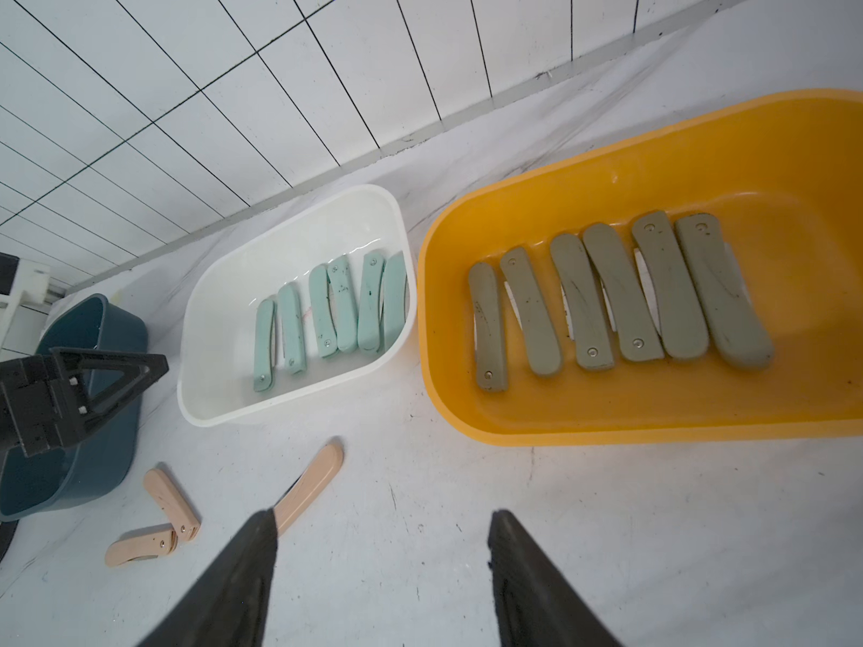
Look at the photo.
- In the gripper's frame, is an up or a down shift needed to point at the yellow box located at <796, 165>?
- up
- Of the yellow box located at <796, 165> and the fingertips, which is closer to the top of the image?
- the yellow box located at <796, 165>
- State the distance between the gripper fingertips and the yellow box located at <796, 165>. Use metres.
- approximately 0.298m
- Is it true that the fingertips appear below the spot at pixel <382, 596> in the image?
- no
